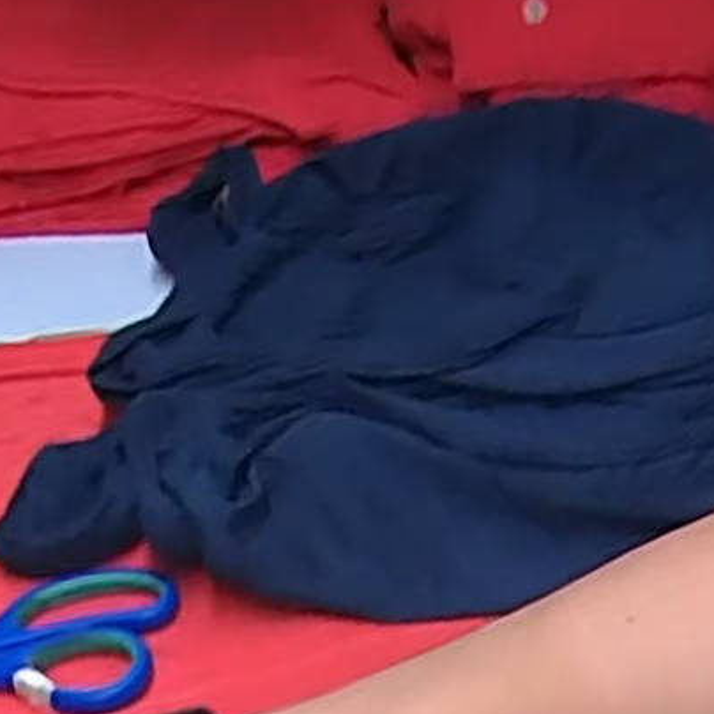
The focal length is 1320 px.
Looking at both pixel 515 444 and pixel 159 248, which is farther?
pixel 159 248

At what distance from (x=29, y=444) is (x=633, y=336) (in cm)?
29.1

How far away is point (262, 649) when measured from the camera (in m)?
0.489

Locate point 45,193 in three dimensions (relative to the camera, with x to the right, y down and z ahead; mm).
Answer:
(-188, -98, 805)

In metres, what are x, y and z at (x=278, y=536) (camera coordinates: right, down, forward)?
(-0.030, 0.069, 0.503)

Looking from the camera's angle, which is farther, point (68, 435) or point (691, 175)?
point (691, 175)

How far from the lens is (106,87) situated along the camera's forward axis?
2.735ft

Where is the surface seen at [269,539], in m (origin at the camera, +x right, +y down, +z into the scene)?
(-0.033, 0.070, 0.500)

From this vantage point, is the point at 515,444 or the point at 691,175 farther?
the point at 691,175

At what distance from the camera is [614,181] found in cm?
70.7

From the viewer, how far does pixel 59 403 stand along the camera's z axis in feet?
2.169

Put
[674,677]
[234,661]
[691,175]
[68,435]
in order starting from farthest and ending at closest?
[691,175] > [68,435] > [234,661] > [674,677]

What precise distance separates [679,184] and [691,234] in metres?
0.069

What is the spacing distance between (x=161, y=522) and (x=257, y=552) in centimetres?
4.4

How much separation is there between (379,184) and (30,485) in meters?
0.277

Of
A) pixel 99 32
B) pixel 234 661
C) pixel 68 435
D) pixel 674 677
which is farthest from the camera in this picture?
pixel 99 32

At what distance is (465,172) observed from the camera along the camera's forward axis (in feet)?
2.449

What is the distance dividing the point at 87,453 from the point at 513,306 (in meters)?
0.203

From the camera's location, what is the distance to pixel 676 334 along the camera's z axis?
1.879ft

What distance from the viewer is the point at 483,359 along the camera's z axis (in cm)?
57.1

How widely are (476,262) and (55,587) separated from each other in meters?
0.265

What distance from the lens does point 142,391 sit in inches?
22.37

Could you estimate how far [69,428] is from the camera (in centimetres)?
64.6
